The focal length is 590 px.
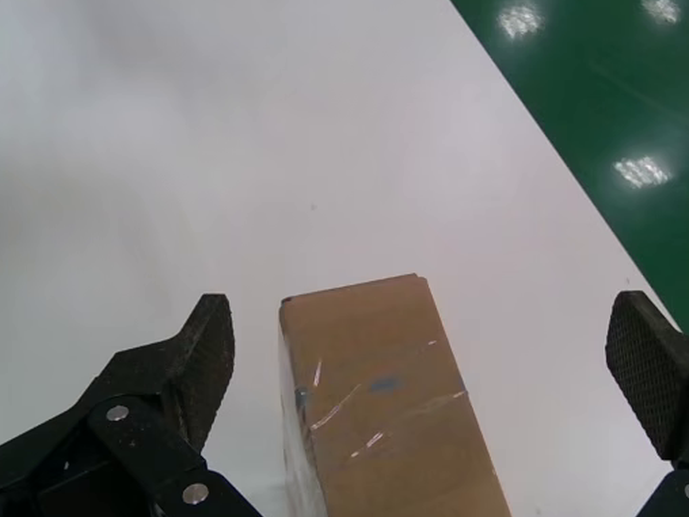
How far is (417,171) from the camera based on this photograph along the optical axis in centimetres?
53.6

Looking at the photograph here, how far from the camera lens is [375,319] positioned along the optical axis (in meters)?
0.202

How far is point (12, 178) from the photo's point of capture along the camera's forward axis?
522 mm

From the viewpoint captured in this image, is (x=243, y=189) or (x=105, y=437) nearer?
(x=105, y=437)

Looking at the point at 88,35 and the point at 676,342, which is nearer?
the point at 676,342

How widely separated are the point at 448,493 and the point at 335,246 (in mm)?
332

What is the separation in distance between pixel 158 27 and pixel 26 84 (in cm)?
13.9

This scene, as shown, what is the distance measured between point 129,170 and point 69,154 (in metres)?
0.057

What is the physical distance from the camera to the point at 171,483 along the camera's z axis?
8.4cm

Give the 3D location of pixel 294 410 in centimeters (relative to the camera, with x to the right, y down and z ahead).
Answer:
(-1.6, 4.9, 19.1)

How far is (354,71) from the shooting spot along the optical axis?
1.988 feet

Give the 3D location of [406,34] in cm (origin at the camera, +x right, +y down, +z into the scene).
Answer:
(6.7, -24.0, 63.9)

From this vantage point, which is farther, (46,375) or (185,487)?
(46,375)

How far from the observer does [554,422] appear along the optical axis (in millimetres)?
411

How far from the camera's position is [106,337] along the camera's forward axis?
1.452 feet

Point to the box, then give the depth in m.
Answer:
[391, 413], 0.184 m

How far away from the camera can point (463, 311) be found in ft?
1.504
